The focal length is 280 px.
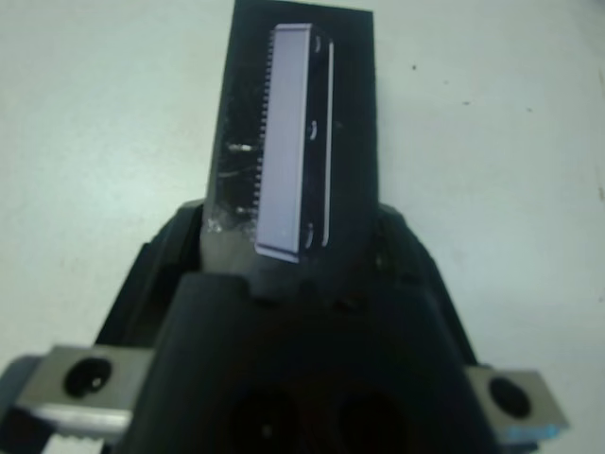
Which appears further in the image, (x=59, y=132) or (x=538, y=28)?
(x=538, y=28)

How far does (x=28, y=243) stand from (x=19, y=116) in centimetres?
7.3

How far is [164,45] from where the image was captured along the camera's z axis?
0.17m

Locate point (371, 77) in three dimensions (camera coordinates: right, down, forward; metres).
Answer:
(0.031, -0.056, 0.103)

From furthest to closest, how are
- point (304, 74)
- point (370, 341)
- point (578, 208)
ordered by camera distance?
point (578, 208) → point (304, 74) → point (370, 341)

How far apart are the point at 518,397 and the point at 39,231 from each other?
0.20m

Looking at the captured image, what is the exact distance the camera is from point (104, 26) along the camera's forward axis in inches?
6.51

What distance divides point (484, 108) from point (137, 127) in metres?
0.21

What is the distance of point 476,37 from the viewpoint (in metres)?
0.18

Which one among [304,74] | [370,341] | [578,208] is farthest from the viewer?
[578,208]

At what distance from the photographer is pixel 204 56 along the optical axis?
0.551 ft

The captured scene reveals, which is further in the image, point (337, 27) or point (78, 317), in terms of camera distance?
point (78, 317)

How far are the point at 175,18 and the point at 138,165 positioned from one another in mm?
97

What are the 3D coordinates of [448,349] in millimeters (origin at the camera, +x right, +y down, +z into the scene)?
(30, 22, 51)

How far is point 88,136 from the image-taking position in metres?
0.15

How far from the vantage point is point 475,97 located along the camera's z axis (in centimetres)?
17.0

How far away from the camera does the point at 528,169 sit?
165 millimetres

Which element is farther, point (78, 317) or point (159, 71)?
point (159, 71)

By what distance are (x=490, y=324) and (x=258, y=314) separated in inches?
6.02

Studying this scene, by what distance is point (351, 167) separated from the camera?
9.4 centimetres

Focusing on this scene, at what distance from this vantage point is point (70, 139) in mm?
154

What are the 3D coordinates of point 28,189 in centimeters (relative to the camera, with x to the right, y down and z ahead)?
(-13.8, -2.1, 14.8)

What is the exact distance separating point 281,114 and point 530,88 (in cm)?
18.4
